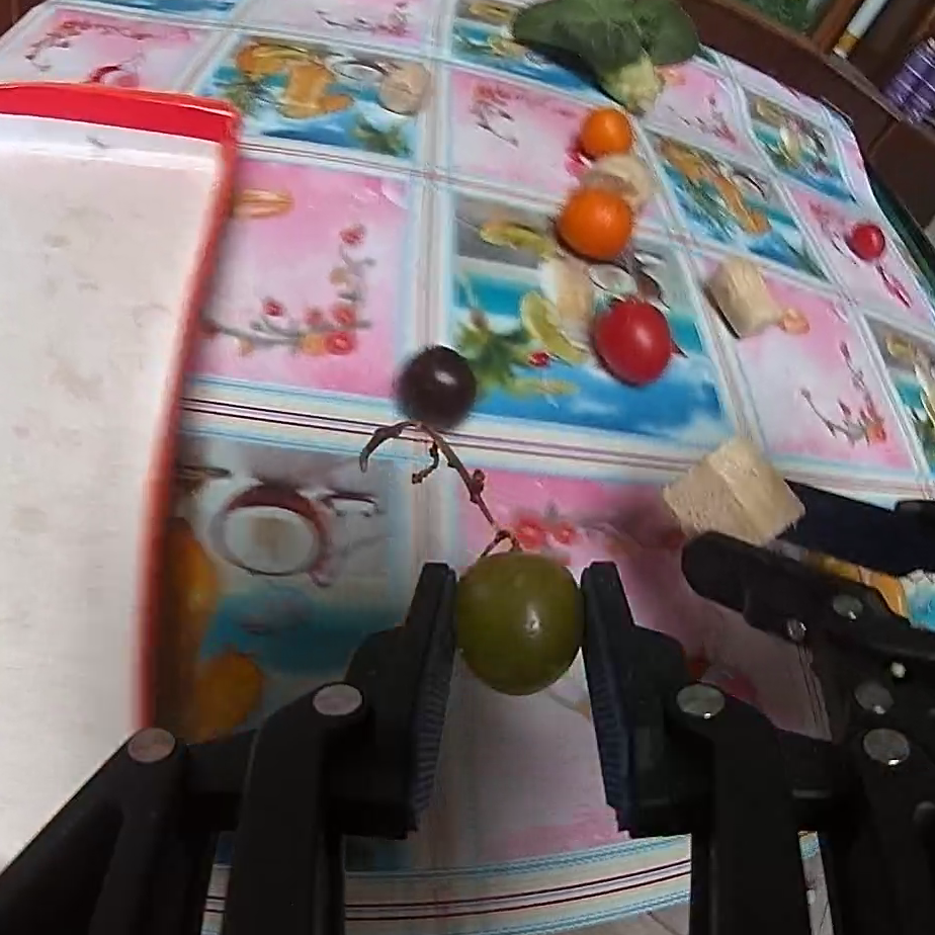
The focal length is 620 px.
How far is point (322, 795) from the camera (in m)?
0.061
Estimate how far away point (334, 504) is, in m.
0.179
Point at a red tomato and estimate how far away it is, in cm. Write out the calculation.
Pixel: (633, 339)
Endpoints: (613, 302), (653, 382)
Apparent span = √((653 − 613)² + (382 − 302)²) = 89 px
Physical span ≈ 3.5 cm
Distance = focal length × physical span ÷ apparent span = 620 × 3.5 ÷ 89 = 24.4 cm
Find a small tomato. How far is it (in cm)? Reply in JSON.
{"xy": [866, 241], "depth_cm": 42.2}
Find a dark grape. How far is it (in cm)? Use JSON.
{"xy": [436, 385], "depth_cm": 19.2}
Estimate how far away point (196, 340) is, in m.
0.191
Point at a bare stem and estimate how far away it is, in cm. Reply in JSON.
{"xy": [459, 469], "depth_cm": 20.1}
